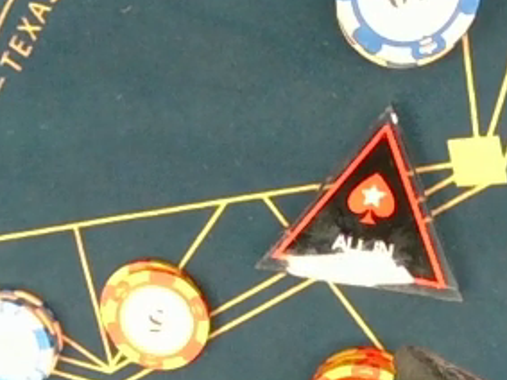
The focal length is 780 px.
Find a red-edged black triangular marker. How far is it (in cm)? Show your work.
Pixel: (360, 241)
Opposite edges: (325, 187), (458, 297)
Size in the image = sqrt((458 - 325)^2 + (297 - 187)^2) = 173 px
Physical size: about 5.8 cm
Distance = focal length * physical size / size in the image = 780 * 5.8 / 173 = 26.2 cm
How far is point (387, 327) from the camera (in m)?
0.278
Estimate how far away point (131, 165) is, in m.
0.281
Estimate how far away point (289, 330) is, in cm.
28.7
